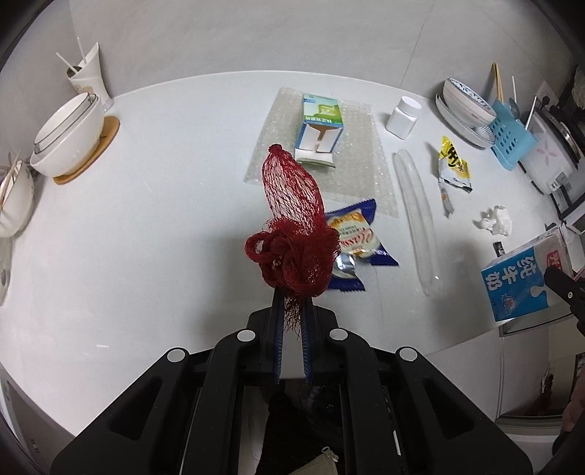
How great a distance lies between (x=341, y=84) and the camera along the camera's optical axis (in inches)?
15.17

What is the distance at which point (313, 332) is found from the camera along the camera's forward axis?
0.261 ft

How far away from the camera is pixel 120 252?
20.3 centimetres

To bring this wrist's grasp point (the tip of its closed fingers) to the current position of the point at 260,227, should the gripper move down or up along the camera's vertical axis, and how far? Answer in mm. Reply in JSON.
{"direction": "up", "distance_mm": 48}

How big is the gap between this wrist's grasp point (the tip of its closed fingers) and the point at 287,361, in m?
0.085

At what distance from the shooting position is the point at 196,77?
0.376m

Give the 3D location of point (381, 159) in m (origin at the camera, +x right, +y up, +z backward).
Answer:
(0.130, 0.115, -0.287)

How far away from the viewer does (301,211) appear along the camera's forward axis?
0.315 ft

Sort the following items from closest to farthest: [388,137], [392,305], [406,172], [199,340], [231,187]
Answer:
[199,340] < [392,305] < [231,187] < [406,172] < [388,137]

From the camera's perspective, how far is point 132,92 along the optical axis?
36.0 cm

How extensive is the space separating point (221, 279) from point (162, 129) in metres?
0.274

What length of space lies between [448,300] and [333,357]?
221 mm

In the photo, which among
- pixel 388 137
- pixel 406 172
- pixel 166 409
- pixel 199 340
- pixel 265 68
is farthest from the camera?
pixel 265 68

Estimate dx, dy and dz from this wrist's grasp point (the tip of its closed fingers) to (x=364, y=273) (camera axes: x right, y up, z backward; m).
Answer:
(0.075, 0.001, -0.086)

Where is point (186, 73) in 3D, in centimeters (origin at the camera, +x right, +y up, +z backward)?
(-23.6, 37.7, -36.6)

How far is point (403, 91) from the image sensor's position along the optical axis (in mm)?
416

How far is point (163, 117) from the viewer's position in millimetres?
306

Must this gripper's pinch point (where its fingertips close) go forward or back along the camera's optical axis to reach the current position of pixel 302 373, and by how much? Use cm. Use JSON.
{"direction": "forward", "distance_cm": 4.3}

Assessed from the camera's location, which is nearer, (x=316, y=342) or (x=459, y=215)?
(x=316, y=342)

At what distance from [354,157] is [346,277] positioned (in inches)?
6.76

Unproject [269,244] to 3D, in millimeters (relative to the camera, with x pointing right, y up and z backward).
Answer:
(-10, -2, -103)

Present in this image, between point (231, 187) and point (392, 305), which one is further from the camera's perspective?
point (231, 187)

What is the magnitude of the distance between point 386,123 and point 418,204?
0.174 m

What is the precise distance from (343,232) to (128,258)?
227mm

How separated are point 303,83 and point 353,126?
163mm

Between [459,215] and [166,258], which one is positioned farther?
[459,215]

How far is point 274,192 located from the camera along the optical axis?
9.7 cm
